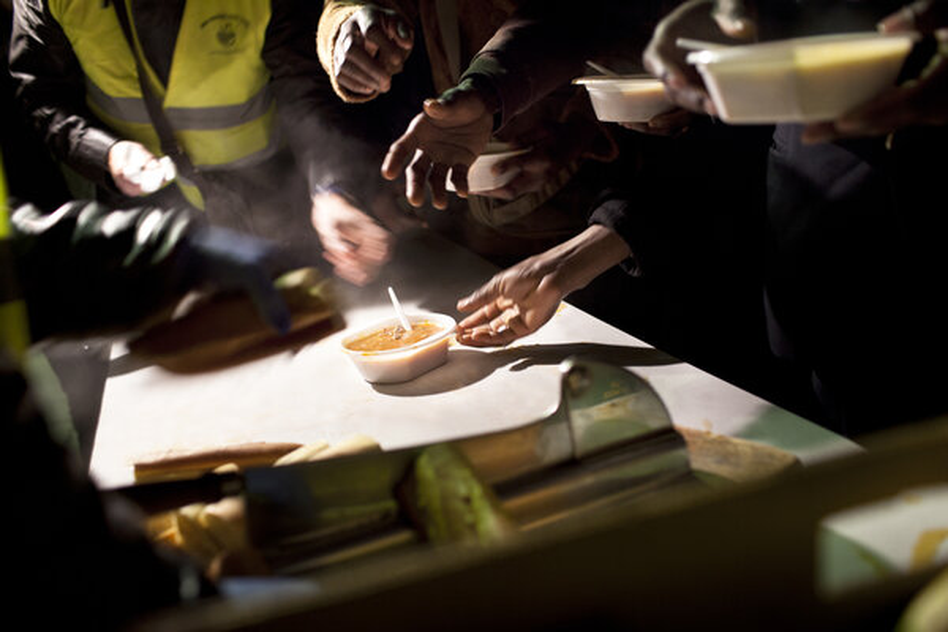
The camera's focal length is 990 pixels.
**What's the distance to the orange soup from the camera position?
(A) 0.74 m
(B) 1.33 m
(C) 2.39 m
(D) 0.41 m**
B

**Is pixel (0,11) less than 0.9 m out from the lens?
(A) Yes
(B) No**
B

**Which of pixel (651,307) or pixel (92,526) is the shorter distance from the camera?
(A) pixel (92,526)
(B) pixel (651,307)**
A

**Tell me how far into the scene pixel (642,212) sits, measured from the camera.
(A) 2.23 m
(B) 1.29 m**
B

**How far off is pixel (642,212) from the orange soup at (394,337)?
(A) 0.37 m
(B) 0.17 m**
A

